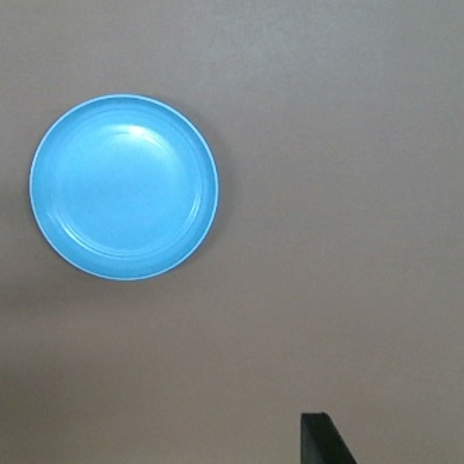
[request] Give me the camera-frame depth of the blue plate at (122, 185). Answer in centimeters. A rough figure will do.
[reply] The range from the camera to the blue plate at (122, 185) is 59 cm.
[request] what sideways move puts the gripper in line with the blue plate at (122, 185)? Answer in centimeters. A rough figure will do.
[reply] Seen from the wrist camera, the blue plate at (122, 185) is offset from the fingertips by 5 cm to the left.
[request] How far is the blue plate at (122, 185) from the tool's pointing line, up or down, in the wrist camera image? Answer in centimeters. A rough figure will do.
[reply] Relative to where the jaws point in the wrist view, the blue plate at (122, 185) is 5 cm up.
